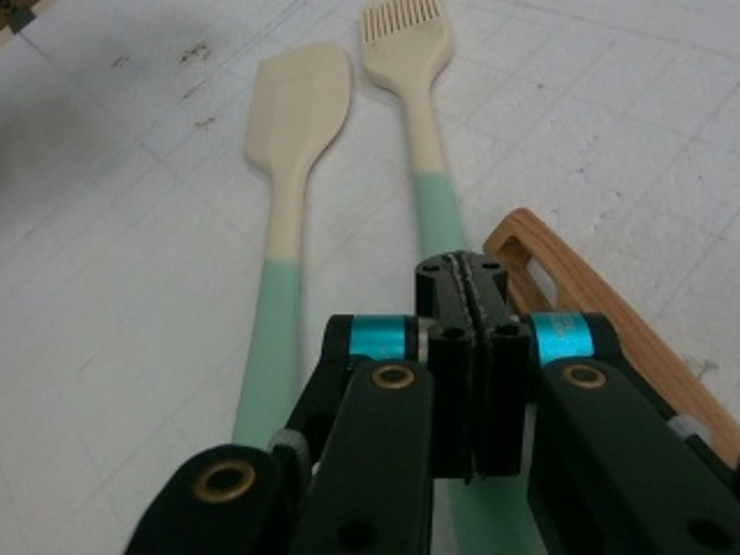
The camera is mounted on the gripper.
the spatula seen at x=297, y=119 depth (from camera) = 7.0 inches.
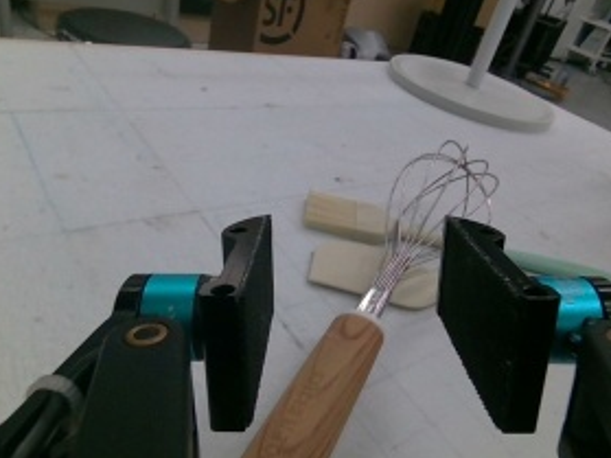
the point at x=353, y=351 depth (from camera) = 6.4 inches.
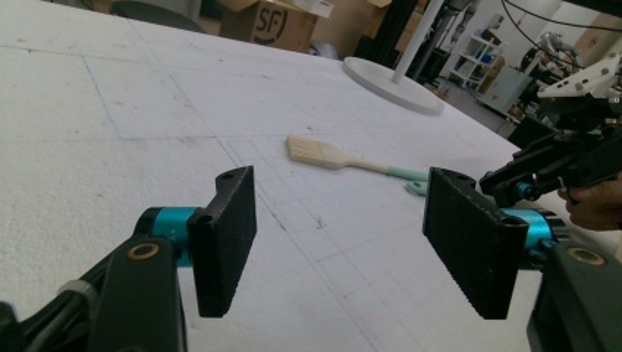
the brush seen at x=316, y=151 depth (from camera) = 10.6 inches.
